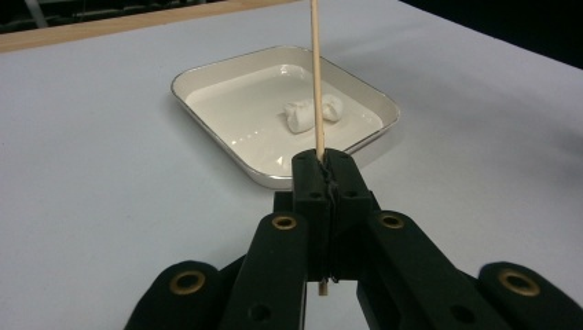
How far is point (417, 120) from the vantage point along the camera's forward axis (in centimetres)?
27.6

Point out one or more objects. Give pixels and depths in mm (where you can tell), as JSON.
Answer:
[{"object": "tray", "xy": [206, 77], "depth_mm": 270}, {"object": "thin wooden skewer", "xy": [316, 76]}]

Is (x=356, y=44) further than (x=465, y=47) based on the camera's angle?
No

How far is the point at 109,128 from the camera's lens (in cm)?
22.6

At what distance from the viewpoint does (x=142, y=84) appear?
0.270 m

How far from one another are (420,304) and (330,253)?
35mm

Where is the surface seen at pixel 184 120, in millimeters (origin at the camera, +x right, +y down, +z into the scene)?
(-86, -37, 242)

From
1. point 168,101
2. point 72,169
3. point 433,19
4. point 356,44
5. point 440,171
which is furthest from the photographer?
point 433,19

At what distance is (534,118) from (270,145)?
272 mm

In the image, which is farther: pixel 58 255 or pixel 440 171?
pixel 440 171

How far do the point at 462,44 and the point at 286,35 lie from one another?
251 millimetres

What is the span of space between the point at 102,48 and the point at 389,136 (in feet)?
0.989

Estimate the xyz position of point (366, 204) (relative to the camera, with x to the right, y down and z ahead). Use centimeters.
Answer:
(1.9, 1.0, 7.7)

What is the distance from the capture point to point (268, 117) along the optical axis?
0.252 metres

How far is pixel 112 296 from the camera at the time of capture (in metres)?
0.144

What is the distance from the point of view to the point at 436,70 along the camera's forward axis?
35.0 cm

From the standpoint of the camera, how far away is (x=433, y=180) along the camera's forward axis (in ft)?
0.730

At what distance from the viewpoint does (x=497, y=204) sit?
0.697 ft
